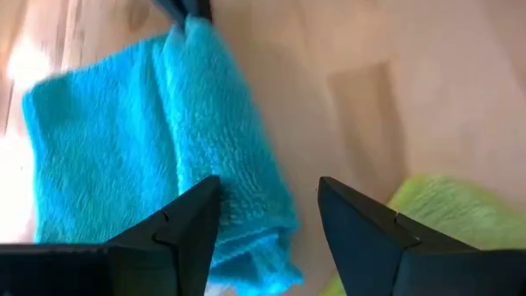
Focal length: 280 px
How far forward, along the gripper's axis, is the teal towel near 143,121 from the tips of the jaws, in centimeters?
5.4 centimeters
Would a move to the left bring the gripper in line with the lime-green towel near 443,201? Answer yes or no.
no
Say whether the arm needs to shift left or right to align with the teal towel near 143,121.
left
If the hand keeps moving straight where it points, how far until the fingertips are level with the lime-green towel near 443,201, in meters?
0.013 meters
